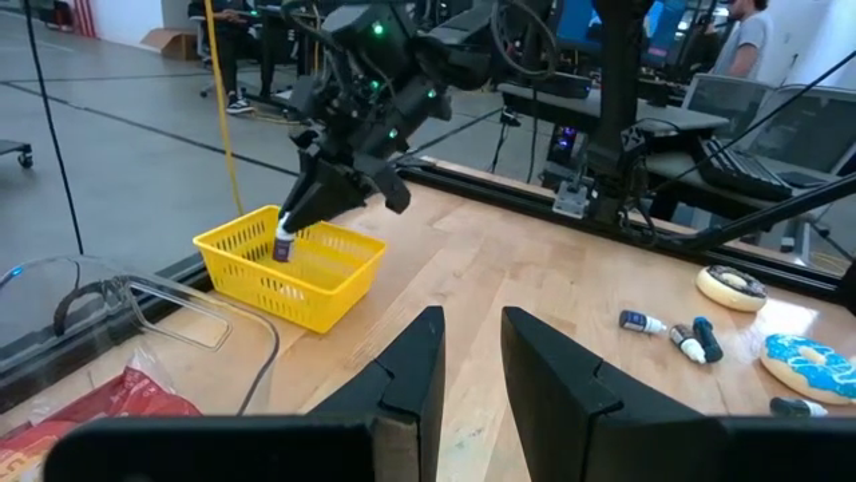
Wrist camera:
> How far forward until the jaws are level with the yellow basket at x=308, y=289?
9.1 inches.
> If you want to line up with the yellow basket at x=308, y=289, is it a left or a right move?
Left!
> My fingers vs the red popcorn packet at x=131, y=395: how far apart, left to right?
Roughly 7.7 inches left.
